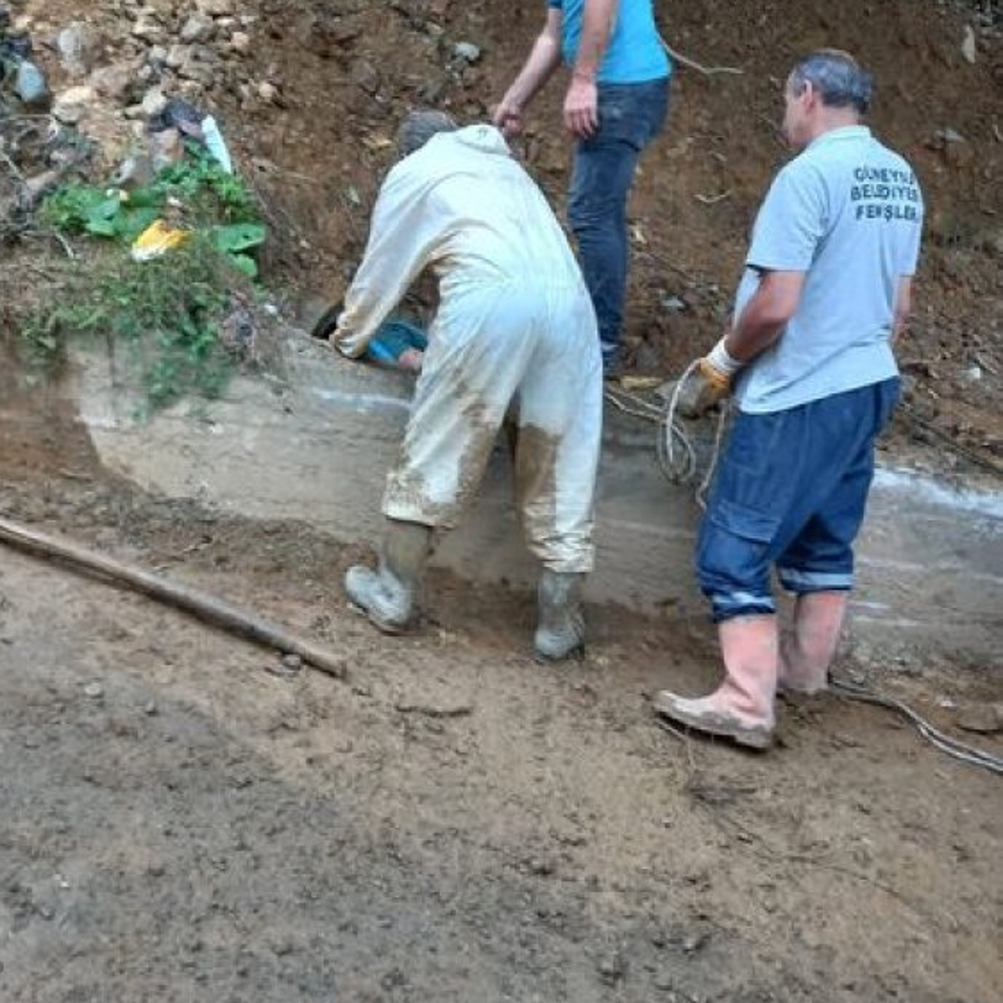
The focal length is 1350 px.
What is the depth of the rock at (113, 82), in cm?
519.5
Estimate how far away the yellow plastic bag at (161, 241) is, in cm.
463.7
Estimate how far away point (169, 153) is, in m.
4.969
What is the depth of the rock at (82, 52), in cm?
527.7
